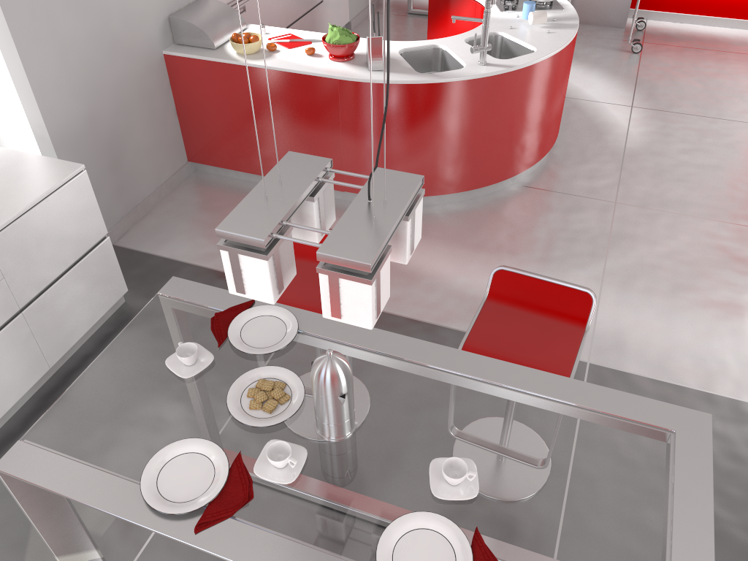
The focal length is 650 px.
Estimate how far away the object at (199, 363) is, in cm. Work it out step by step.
Opposite edges: (169, 369), (212, 354)
Real span: about 13.4 cm
Apparent span = sqrt((212 - 169)^2 + (369 - 354)^2) = 46 px
Depth = focal length * real span / apparent span = 650 * 13.4 / 46 = 189.3 cm
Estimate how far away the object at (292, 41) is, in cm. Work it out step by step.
Opposite edges: (269, 41), (320, 40)
Real span: about 32.5 cm
Apparent span = sqrt((320 - 269)^2 + (41 - 40)^2) = 51 px
Depth = focal length * real span / apparent span = 650 * 32.5 / 51 = 414.2 cm
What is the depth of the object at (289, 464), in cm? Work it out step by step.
Opposite edges: (258, 456), (302, 468)
Real span: about 11.5 cm
Apparent span = sqrt((302 - 258)^2 + (468 - 456)^2) = 46 px
Depth = focal length * real span / apparent span = 650 * 11.5 / 46 = 162.5 cm
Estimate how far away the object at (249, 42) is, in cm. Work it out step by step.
Opposite edges: (230, 42), (261, 42)
Real span: about 19.5 cm
Apparent span = 261 - 230 = 31 px
Depth = focal length * real span / apparent span = 650 * 19.5 / 31 = 408.9 cm
